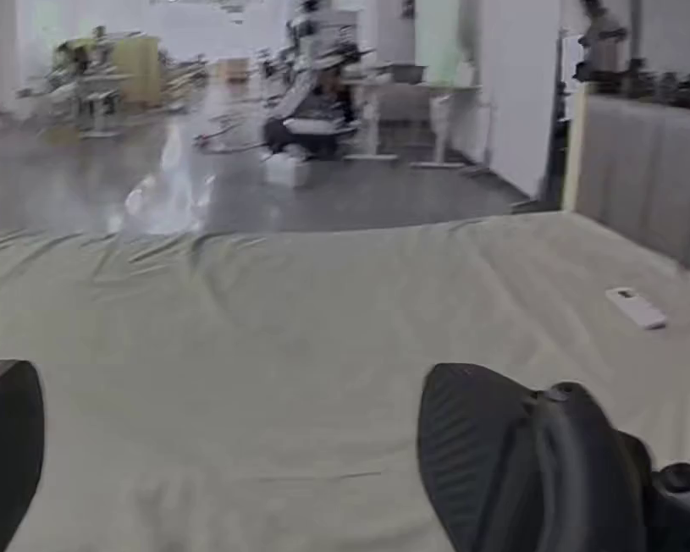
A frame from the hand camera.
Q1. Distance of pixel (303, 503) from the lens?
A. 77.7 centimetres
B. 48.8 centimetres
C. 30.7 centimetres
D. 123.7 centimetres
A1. B.

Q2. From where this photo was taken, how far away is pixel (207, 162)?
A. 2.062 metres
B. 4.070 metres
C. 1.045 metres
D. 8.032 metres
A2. B.

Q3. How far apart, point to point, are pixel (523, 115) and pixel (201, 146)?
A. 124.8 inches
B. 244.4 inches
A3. A.

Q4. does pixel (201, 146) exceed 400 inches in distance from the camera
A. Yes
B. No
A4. B.

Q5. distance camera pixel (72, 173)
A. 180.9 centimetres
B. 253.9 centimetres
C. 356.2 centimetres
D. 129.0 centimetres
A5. C.

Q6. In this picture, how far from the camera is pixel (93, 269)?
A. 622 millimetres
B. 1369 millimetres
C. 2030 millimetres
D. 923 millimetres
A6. D.

